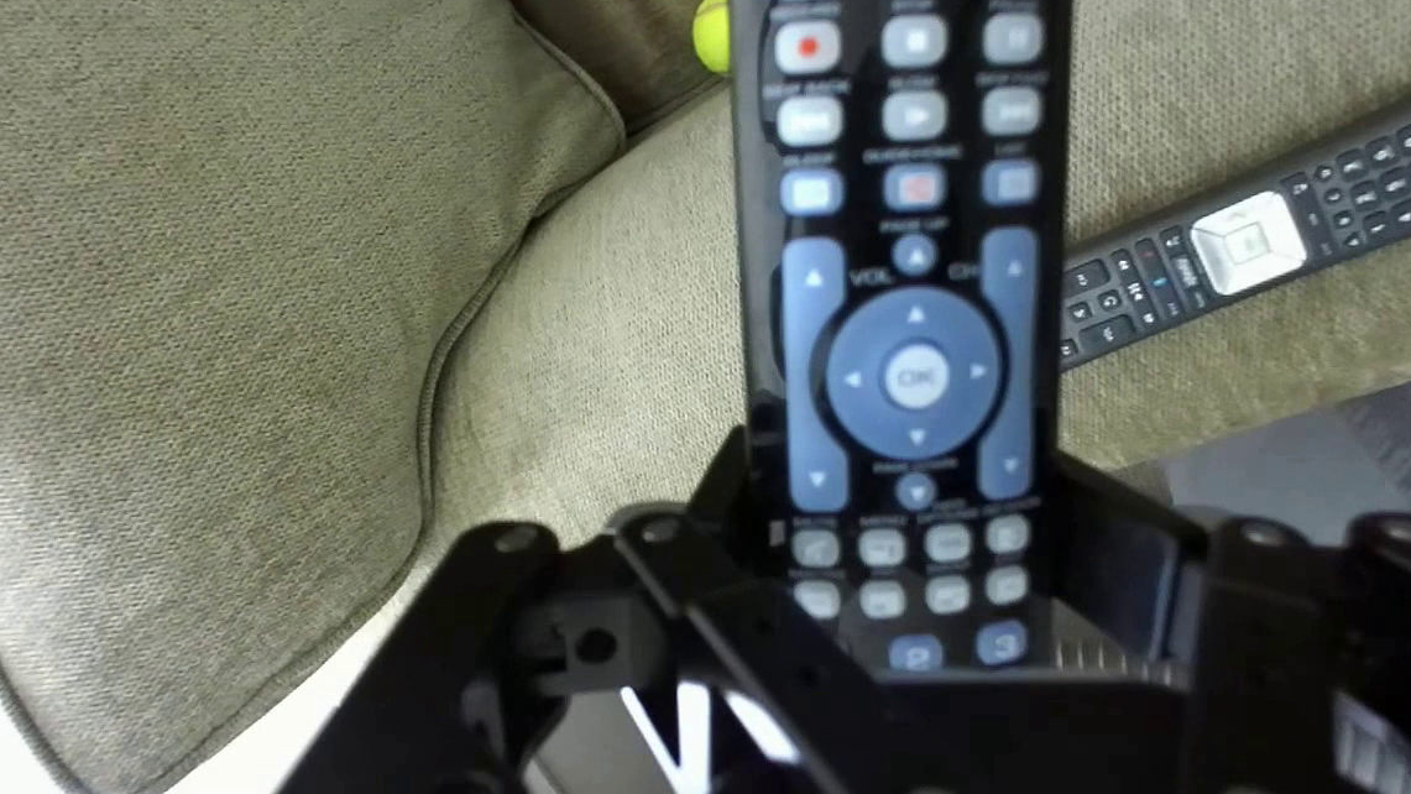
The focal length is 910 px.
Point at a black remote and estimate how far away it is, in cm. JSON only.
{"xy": [1401, 173], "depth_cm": 33.2}
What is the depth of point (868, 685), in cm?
8.6
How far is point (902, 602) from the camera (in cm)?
15.2
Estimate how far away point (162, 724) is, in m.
0.458
